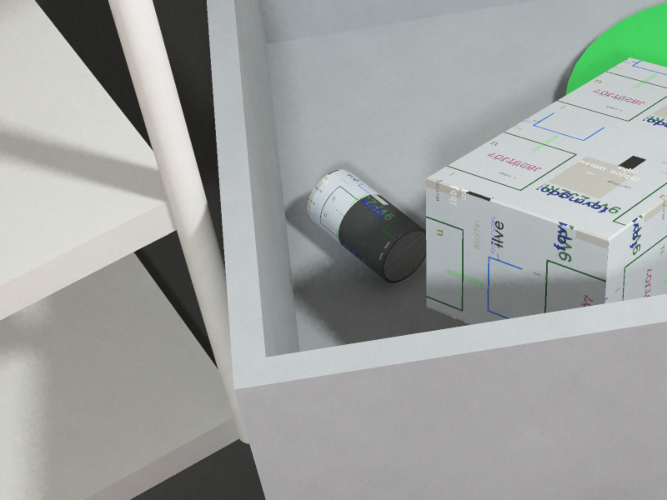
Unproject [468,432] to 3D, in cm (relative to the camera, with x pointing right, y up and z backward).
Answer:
(5.2, -7.0, -60.7)

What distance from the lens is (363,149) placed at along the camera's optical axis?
2.910ft

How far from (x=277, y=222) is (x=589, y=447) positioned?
22.1 centimetres

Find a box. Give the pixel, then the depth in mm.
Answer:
(556,206), 661 mm

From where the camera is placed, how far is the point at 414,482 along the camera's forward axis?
629 millimetres

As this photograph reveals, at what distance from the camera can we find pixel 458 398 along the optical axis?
591 mm

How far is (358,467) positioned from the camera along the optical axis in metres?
0.618

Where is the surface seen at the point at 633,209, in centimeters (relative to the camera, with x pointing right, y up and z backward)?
(12.4, 1.7, -65.7)

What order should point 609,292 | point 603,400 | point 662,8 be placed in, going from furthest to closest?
point 662,8 → point 609,292 → point 603,400

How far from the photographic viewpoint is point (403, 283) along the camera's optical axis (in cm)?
81.7

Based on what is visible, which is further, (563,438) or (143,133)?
(143,133)

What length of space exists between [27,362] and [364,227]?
0.601 ft

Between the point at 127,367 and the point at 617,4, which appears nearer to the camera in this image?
the point at 127,367

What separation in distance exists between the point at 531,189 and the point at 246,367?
0.542 ft

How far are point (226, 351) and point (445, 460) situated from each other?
13.7 centimetres

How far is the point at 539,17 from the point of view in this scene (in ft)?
3.091

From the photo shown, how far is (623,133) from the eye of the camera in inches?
28.35

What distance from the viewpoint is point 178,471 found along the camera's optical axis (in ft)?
2.499
